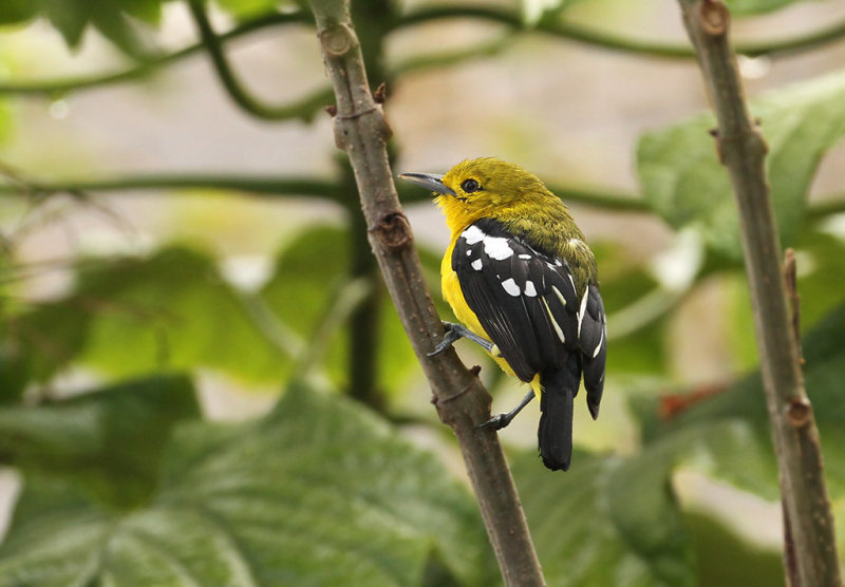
Query: Determine the physical width of the bird. Answer in centimeters. Digits only.
Result: 5.2
Query: What's the depth to the bird? Answer in centimeters. Digits only.
Result: 46.8
